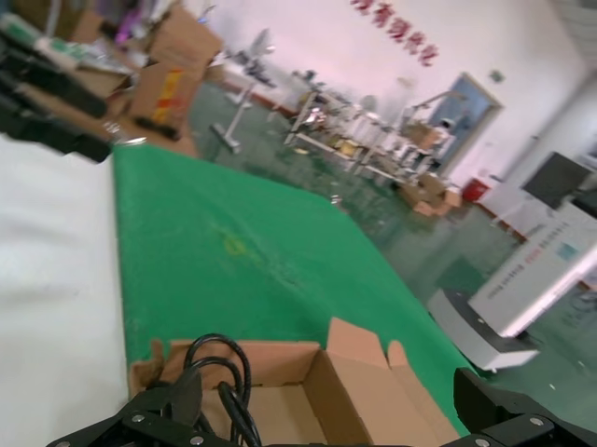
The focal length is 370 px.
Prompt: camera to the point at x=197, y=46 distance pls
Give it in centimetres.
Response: 150.0 cm

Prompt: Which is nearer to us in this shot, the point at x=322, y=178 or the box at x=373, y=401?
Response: the box at x=373, y=401

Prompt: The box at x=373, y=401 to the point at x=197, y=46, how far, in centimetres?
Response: 152.7 cm

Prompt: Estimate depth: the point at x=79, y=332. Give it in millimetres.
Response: 342 mm

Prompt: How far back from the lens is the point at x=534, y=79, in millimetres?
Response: 5698 mm

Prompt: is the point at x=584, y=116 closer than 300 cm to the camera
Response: no

